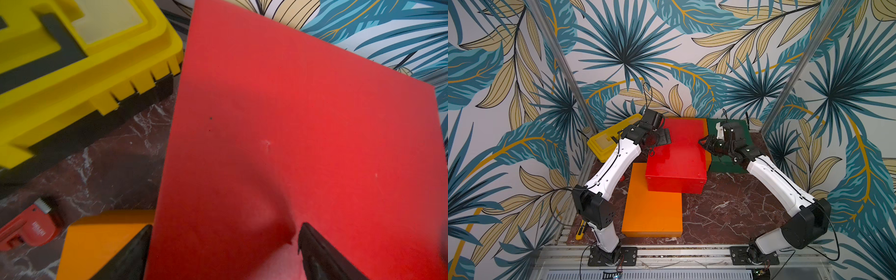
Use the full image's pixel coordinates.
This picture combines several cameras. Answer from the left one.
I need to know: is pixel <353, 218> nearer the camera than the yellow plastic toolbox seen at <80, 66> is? Yes.
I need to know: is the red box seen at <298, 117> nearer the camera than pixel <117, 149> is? Yes.
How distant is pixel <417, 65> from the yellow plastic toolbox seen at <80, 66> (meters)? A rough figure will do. 0.80 meters.
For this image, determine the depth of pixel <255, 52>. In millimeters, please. 128 millimeters.
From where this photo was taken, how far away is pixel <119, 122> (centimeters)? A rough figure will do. 32 centimeters.
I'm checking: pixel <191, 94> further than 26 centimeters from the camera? No.
